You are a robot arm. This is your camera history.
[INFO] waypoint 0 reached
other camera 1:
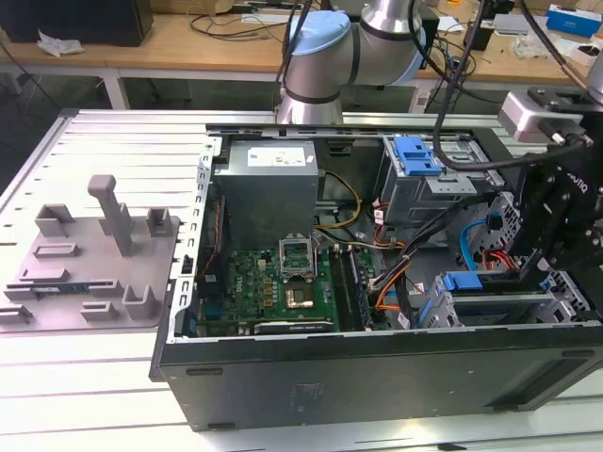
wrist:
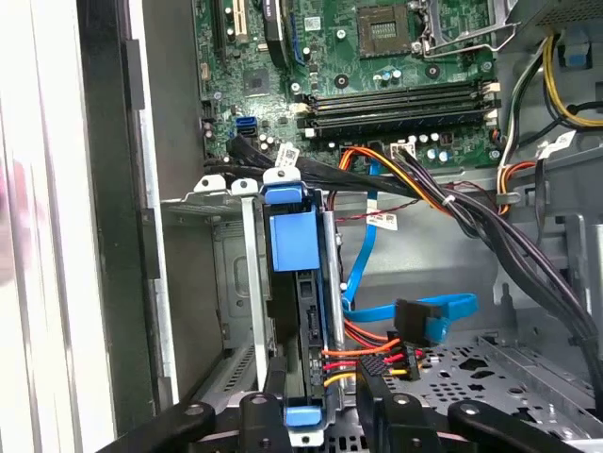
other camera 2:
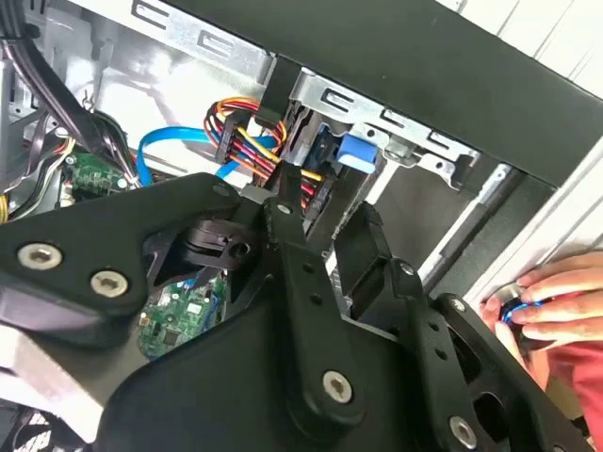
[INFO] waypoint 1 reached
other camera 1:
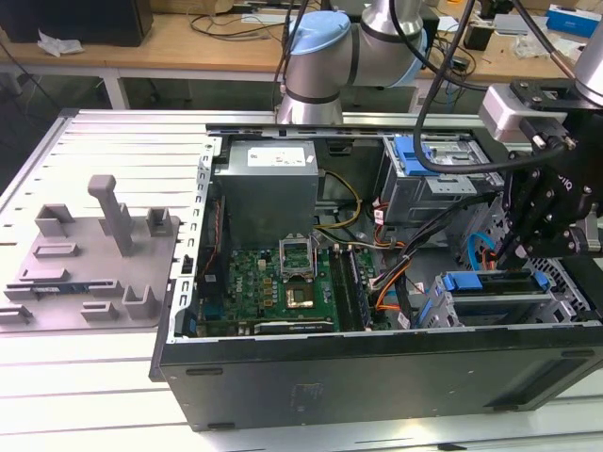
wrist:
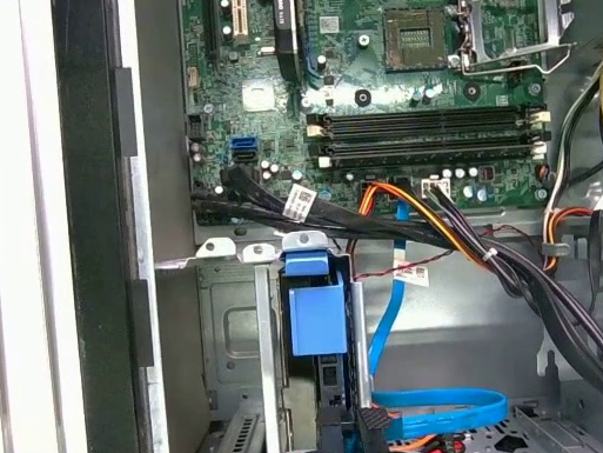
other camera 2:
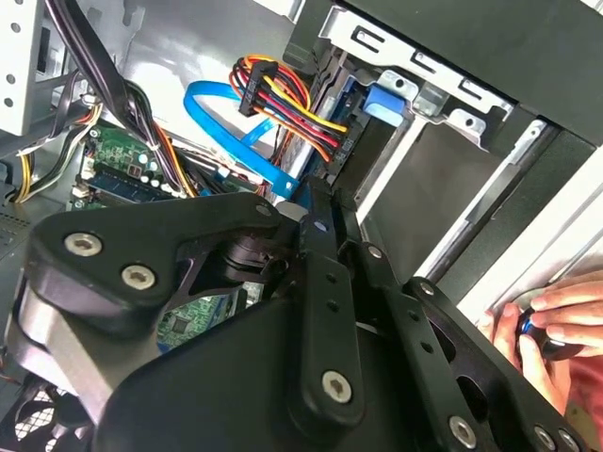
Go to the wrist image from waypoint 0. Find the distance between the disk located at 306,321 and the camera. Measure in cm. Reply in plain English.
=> 17.9 centimetres, roughly.
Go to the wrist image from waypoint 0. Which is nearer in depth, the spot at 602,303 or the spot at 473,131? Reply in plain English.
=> The spot at 602,303 is nearer.
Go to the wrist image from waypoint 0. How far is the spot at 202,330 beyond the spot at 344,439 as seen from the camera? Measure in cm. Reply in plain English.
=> About 8.6 centimetres.
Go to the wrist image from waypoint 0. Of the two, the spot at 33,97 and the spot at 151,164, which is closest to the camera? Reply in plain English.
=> I'd say the spot at 151,164.
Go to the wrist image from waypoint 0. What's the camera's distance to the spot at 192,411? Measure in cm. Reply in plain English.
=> 10.7 centimetres, roughly.
